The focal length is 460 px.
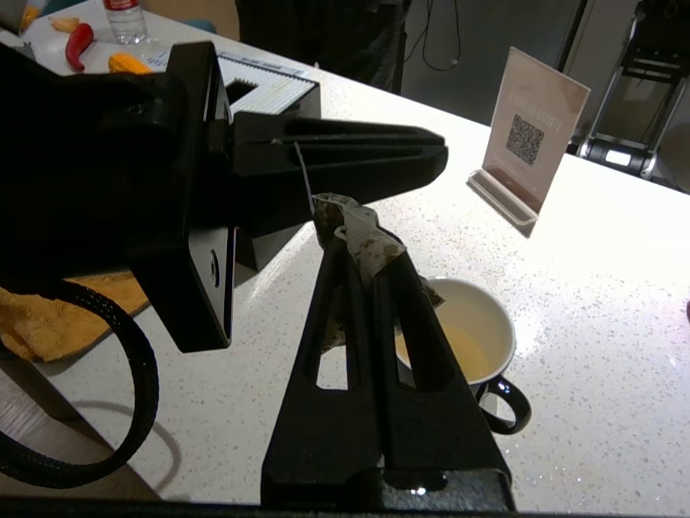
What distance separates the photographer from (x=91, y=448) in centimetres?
119.2

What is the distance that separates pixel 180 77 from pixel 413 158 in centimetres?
8.8

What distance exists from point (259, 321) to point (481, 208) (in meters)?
0.29

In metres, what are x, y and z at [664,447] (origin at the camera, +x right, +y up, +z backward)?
(0.248, -0.146, -0.367)

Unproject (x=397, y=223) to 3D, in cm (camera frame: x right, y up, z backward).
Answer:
(6.0, 4.0, -54.0)

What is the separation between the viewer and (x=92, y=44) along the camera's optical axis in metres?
0.86

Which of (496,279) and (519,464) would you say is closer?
(519,464)

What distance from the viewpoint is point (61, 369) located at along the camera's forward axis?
1.377 feet

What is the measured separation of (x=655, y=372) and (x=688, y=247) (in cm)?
17.6

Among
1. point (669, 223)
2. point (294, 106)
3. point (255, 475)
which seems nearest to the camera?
point (255, 475)

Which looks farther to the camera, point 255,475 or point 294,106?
point 294,106

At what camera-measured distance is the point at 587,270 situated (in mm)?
488

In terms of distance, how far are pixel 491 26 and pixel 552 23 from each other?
0.20 meters

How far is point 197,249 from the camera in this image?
12.8 cm

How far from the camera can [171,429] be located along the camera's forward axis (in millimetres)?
375

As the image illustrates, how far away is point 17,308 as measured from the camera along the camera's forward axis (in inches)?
17.34

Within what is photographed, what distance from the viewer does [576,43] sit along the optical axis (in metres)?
1.54

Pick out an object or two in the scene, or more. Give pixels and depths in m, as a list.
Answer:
- tea bag (367,241): 0.110 m
